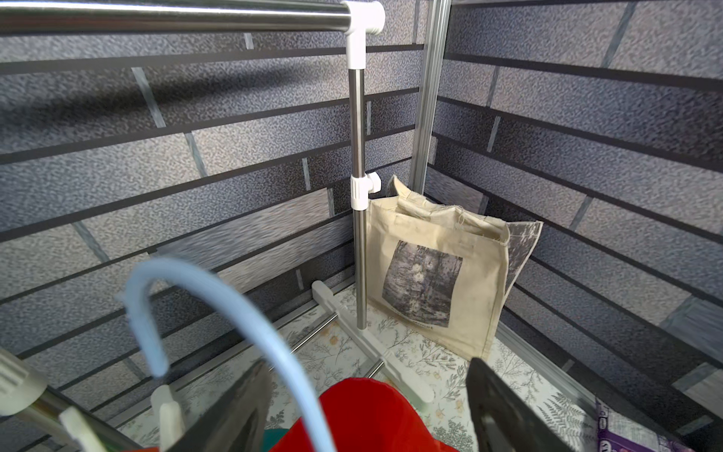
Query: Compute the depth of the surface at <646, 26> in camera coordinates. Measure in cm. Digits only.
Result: 34.0
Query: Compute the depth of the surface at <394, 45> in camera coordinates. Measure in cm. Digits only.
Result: 54.7
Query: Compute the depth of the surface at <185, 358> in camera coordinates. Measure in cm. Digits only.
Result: 56.0
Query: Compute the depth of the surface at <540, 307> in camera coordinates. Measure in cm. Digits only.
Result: 59.8
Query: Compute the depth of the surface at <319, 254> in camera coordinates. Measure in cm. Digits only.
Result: 68.6
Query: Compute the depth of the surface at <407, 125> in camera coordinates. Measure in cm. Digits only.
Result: 67.6
